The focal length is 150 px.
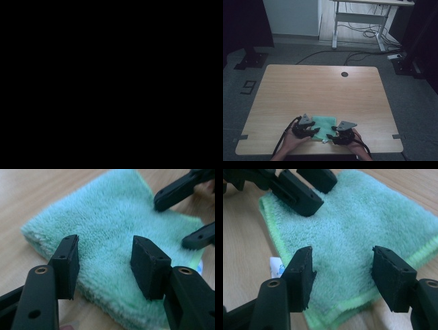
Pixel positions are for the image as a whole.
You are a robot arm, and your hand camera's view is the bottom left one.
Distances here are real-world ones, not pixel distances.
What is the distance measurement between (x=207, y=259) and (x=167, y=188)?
0.267ft

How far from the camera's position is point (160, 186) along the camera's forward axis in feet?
0.657

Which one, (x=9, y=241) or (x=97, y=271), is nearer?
(x=97, y=271)

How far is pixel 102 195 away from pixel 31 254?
78mm

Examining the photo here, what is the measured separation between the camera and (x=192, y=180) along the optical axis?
0.454 ft

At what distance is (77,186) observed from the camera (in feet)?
0.553

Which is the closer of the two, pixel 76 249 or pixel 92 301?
pixel 76 249

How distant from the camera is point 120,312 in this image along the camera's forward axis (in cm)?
8.3

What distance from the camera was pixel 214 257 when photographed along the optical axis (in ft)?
0.509

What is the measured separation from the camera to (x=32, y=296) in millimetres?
53

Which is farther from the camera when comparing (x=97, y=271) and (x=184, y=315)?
(x=97, y=271)

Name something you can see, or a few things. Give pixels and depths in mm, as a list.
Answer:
- towel (115, 232): 112 mm

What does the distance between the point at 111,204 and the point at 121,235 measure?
0.102 feet

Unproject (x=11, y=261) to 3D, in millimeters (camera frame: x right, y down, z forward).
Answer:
(-76, 10, 109)

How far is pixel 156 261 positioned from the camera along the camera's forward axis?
7.2 centimetres

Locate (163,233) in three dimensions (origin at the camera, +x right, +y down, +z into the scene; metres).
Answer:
(0.046, -0.013, 0.125)

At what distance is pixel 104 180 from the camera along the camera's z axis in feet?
0.434

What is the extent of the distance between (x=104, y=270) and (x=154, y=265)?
33mm
